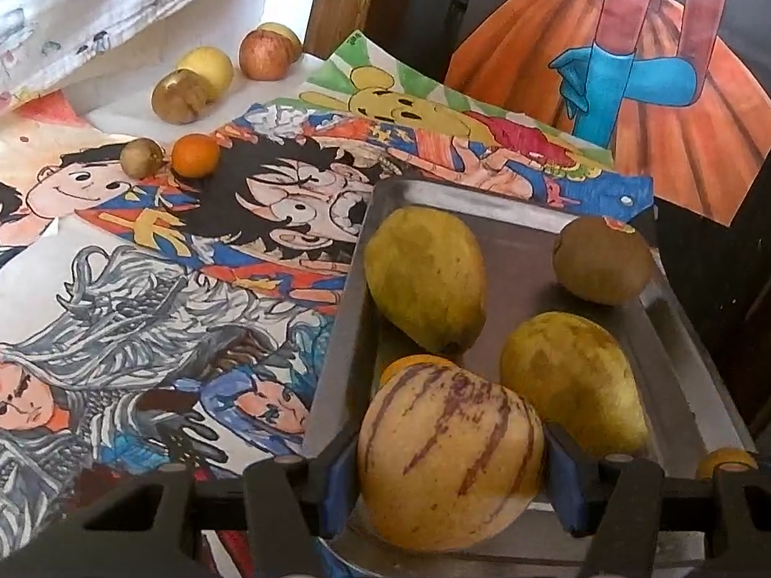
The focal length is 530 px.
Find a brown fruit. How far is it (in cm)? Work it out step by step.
Location: (602, 262)
Endpoints: (593, 302), (612, 226)
Apparent size = √((612 - 593)² + (302 - 226)²) = 78 px
Physical size ≈ 4.6 cm
Depth = focal length × physical size / apparent size = 530 × 4.6 / 78 = 31.3 cm
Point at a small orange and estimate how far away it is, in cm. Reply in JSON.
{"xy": [195, 156], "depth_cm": 30.2}
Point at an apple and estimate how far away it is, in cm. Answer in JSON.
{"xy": [265, 55], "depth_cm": 50.2}
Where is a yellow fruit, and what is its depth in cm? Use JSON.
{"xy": [206, 67], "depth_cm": 39.9}
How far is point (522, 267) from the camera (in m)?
0.336
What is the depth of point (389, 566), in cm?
14.1
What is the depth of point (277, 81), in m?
0.535
